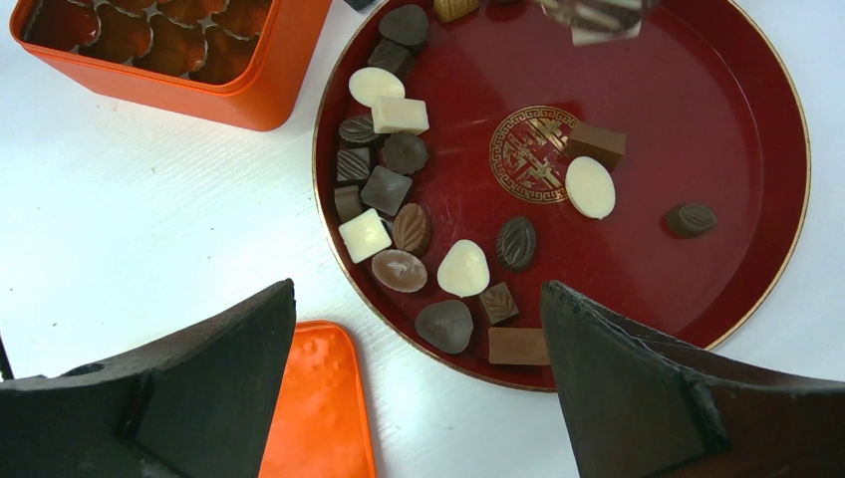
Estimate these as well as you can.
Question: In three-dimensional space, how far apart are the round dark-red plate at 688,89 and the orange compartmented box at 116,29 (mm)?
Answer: 400 millimetres

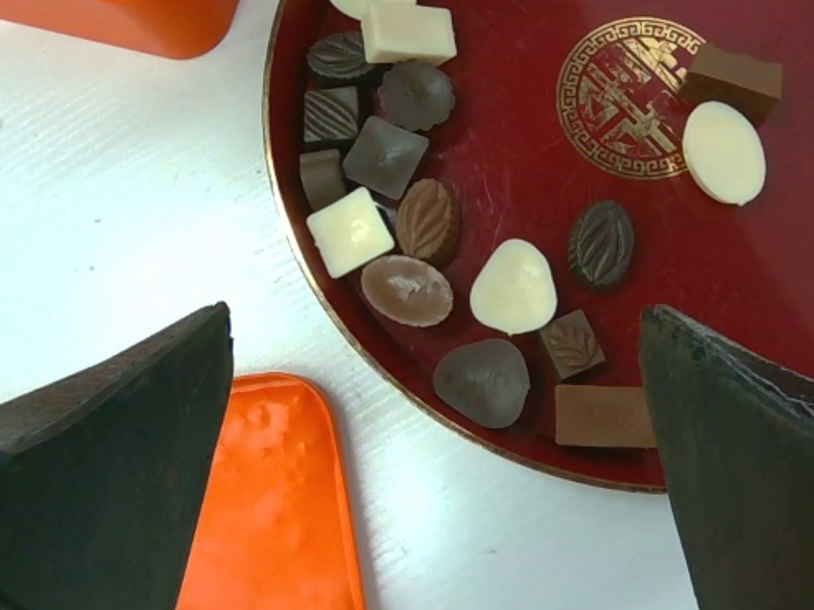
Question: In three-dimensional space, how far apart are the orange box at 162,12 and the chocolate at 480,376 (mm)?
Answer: 188 millimetres

